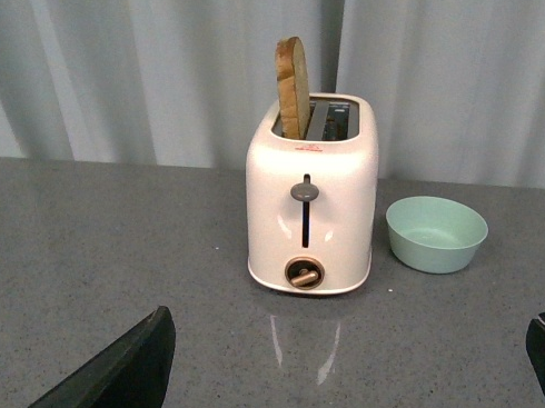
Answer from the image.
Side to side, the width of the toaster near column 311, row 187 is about 12.0 cm.
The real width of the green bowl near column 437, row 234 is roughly 11.1 cm.
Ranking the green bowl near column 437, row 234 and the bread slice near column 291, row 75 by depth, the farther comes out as the green bowl.
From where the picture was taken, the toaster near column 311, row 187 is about 38.3 cm away.
